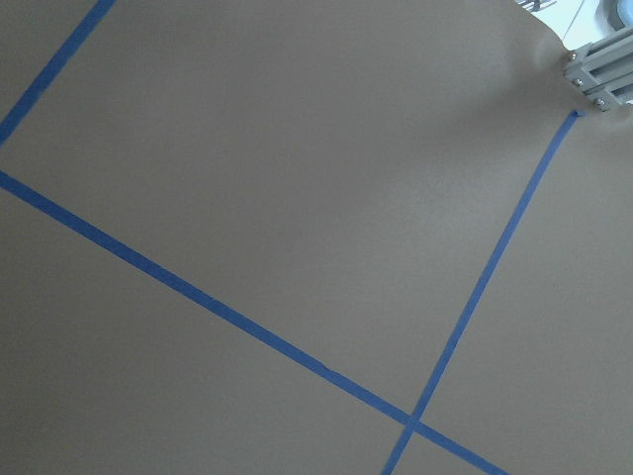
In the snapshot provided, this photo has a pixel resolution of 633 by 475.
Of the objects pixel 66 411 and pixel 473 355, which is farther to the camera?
pixel 473 355

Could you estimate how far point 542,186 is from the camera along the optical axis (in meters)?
0.46

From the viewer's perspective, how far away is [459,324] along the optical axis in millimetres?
427

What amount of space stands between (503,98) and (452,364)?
261 mm

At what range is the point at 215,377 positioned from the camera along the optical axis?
0.36 meters

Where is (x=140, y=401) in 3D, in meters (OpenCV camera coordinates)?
(-0.133, 0.122, 0.348)

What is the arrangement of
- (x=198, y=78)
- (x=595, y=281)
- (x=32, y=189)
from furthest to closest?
(x=595, y=281) → (x=198, y=78) → (x=32, y=189)

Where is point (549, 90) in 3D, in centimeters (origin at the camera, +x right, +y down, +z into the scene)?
(23.4, -15.1, 46.3)

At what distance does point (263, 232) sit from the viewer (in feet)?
1.24

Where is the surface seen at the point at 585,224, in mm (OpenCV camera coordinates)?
(275, -17, 472)

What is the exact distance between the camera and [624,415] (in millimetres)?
477

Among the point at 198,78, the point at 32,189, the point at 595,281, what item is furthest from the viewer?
the point at 595,281

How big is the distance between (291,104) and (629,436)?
48.3 centimetres

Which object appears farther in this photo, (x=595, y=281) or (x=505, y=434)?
(x=595, y=281)

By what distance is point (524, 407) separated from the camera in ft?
1.45

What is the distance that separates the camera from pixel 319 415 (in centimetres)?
38.6

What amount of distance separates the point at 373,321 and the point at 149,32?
0.30 m

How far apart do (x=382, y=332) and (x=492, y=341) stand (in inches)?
4.48

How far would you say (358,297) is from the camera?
40.0 cm

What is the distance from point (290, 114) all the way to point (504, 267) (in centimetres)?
24.9

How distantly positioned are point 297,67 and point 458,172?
0.577 ft

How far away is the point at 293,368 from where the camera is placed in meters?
0.38
